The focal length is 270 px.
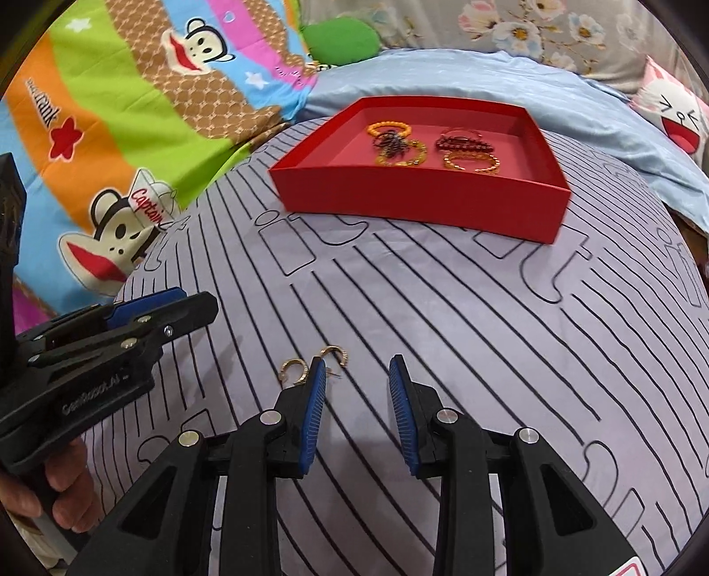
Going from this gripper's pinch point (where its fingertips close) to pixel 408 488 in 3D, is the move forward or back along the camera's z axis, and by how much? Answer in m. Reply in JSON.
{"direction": "back", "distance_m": 0.023}

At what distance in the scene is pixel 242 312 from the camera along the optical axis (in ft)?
0.627

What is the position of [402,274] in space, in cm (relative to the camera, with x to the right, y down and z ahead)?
(3.1, -1.6, 18.2)

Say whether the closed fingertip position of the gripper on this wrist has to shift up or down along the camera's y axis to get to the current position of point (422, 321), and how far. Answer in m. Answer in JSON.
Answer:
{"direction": "up", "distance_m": 0.023}

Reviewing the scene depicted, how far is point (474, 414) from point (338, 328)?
94mm

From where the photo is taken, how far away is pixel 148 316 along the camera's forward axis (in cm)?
9.7

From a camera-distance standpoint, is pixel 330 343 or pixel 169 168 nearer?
pixel 330 343

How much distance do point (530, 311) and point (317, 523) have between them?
16.9cm

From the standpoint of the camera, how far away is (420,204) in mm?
191

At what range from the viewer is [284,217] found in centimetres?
25.0

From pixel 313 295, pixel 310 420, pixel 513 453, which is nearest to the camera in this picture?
pixel 513 453

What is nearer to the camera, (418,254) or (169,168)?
(418,254)

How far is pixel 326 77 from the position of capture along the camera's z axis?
58.9cm

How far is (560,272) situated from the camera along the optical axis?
0.155m

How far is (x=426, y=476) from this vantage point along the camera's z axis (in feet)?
0.215

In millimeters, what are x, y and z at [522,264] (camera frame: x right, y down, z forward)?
(116, -24, 166)

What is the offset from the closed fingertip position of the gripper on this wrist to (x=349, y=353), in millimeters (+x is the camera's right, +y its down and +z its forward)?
(-5, -4, 27)

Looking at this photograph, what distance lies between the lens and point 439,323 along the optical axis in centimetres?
15.6

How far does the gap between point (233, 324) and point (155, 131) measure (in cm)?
41.5

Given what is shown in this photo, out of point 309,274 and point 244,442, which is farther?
point 309,274

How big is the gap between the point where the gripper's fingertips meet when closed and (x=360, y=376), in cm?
1.9

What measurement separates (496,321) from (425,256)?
0.223 feet

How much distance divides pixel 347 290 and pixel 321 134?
0.202m

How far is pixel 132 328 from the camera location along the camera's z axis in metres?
0.083

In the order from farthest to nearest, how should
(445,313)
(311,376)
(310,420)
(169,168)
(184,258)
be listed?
(169,168) > (184,258) > (445,313) > (311,376) > (310,420)

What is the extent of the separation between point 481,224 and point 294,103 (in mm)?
520

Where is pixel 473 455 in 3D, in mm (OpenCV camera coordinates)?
(31, 42, 59)
